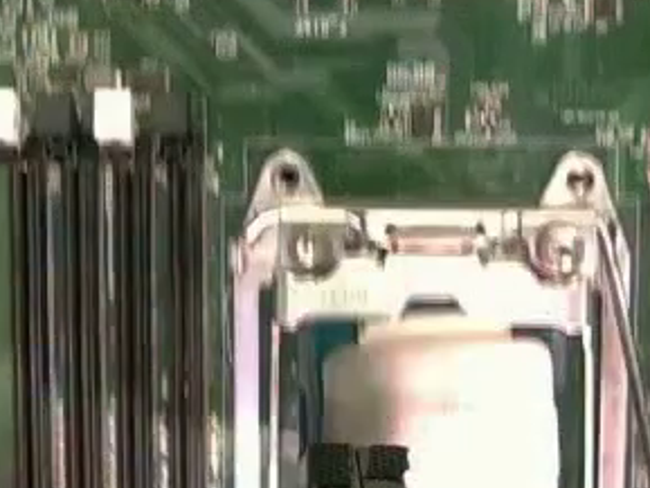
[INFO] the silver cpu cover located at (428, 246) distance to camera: 16.8 cm.
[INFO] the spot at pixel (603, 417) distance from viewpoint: 17.6 cm.
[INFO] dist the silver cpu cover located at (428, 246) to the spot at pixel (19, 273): 7.9 cm.
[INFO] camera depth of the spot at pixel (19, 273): 17.3 cm.
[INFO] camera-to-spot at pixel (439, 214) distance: 16.8 cm.
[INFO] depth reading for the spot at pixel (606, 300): 17.2 cm.
